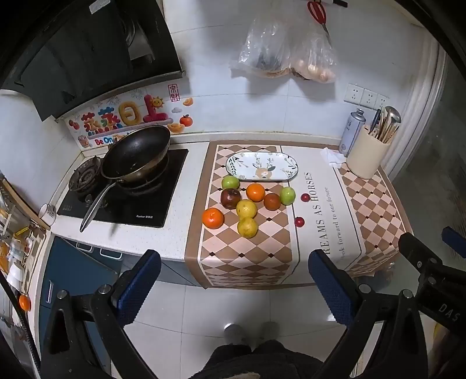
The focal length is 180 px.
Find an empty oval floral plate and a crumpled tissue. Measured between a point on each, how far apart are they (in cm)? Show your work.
Empty oval floral plate: at (262, 165), depth ≈ 68.5 cm
Crumpled tissue: at (331, 155), depth ≈ 70.9 cm
Offset in the image plane ≈ 33.9 cm
Depth offset = 70.9 - 68.5 = 2.4 cm
Distance = √(offset in the image plane² + depth offset²) = √(33.9² + 2.4²) = 34.0 cm
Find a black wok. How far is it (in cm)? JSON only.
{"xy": [136, 153], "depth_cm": 67.6}
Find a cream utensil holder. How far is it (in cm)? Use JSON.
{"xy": [368, 155], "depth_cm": 55.4}
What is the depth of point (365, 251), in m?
0.45
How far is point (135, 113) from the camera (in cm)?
68.2
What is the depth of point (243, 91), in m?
0.62
